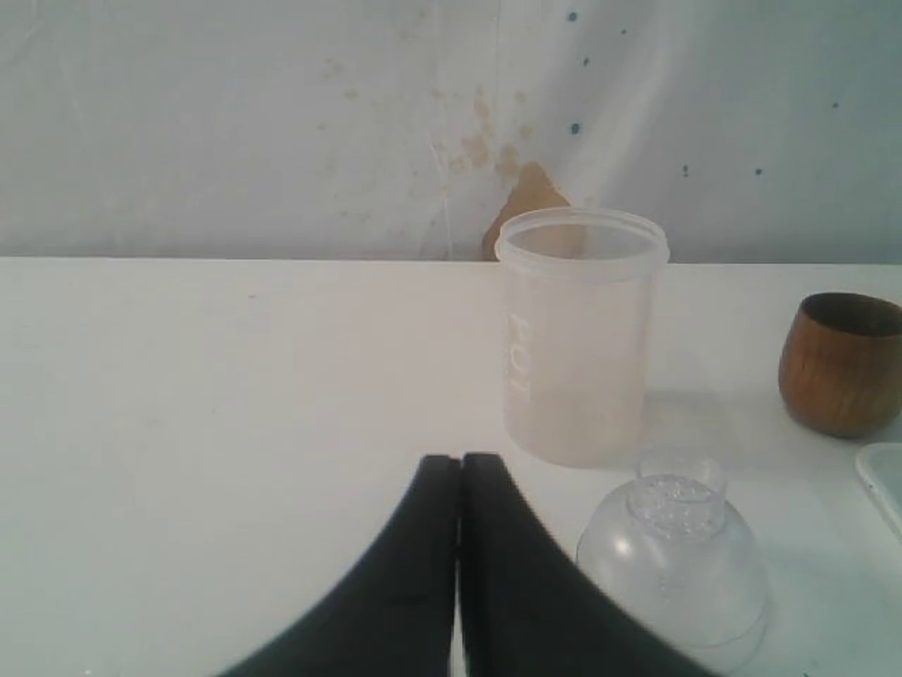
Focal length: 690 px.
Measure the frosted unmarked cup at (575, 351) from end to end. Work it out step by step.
Real span ≈ 15.4 cm
Endpoints: (568, 464), (585, 211)
Span in the image = √((585 - 568)² + (464 - 211)²) = 254 px
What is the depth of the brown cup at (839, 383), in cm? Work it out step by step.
Real span ≈ 8.9 cm
Endpoints: (839, 294), (839, 436)
Span in the image = 436 - 294 = 142 px
Distance = focal length × real span / span in the image = 690 × 8.9 / 142 = 43.2 cm
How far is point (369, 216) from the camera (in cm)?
72.3
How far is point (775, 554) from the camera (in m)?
0.353
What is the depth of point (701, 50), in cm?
62.6
